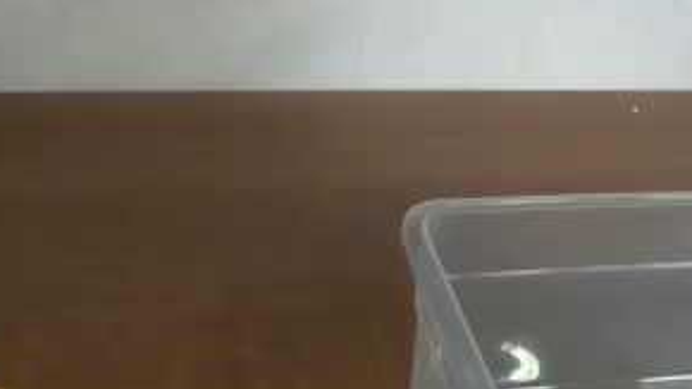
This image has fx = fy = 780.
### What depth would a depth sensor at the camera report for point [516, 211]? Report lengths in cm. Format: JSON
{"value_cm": 29.5}

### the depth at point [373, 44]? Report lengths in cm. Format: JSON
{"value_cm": 62.5}

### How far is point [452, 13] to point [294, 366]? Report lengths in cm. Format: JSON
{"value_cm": 36.6}

